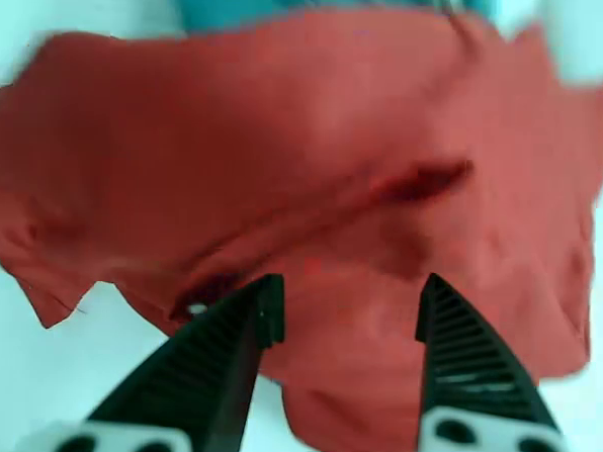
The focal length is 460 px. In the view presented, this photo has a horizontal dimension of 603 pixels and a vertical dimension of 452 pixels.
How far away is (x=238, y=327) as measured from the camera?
0.359 feet

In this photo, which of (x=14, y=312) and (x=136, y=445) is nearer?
(x=136, y=445)

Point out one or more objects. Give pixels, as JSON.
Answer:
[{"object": "crumpled red shirt", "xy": [314, 164]}]

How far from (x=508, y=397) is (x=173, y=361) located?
0.217ft

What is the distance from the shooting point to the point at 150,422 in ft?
0.270

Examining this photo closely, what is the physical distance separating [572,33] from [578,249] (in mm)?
94

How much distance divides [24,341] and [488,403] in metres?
0.272

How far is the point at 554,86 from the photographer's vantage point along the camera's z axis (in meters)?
0.199

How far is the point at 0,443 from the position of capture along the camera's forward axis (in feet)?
0.926

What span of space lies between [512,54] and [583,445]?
0.613ft

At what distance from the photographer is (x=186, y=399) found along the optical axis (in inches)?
3.44

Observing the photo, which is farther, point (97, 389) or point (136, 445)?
point (97, 389)

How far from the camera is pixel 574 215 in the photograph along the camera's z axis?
8.01 inches

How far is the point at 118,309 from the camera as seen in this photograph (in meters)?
0.254

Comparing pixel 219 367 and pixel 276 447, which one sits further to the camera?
pixel 276 447

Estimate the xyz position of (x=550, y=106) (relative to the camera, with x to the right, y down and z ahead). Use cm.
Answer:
(10.8, -5.2, 19.8)

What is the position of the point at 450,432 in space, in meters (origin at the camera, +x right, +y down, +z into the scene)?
(0.025, 0.035, 0.078)

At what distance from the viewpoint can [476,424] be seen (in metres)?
0.077
